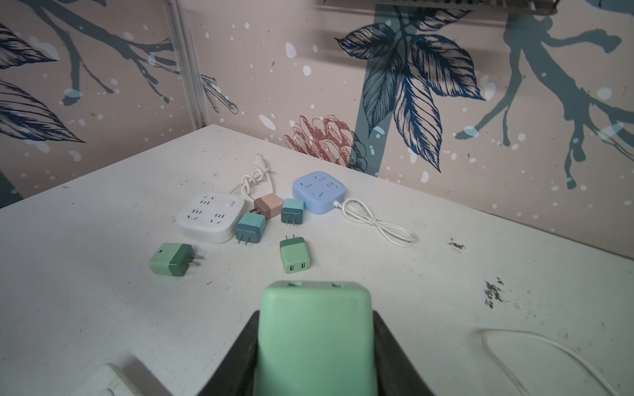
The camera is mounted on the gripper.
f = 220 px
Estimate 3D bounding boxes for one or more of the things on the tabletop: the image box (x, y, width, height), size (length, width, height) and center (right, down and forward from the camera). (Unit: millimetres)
1. teal charger: [235, 213, 31, 31]; [45, 44, 28]; [-116, 52, 396] mm
2. white cable: [333, 198, 84, 50]; [161, 42, 15]; [113, 42, 448] mm
3. teal charger: [281, 198, 24, 27]; [41, 40, 28]; [-47, 27, 437] mm

